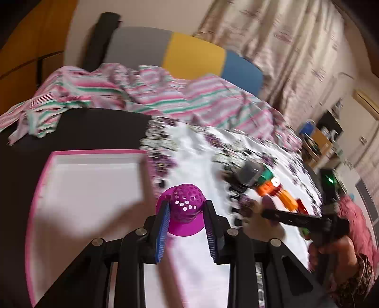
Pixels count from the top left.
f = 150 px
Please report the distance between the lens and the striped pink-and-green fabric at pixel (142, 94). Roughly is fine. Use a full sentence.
The estimated depth of the striped pink-and-green fabric at pixel (142, 94) from the camera is 52 cm.
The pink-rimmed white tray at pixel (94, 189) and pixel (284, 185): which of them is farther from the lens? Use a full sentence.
Given the pink-rimmed white tray at pixel (94, 189) and pixel (284, 185), the farther one from the lens is pixel (284, 185).
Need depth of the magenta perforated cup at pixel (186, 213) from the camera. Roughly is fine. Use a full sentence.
The camera's distance to the magenta perforated cup at pixel (186, 213) comes out to 12 cm.
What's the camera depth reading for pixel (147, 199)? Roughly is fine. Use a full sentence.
From the look of it, pixel (147, 199) is 21 cm from the camera.
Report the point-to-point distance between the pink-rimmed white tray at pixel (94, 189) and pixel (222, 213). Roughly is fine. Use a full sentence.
A string stretched from the pink-rimmed white tray at pixel (94, 189) to pixel (222, 213) would measure 22 cm.
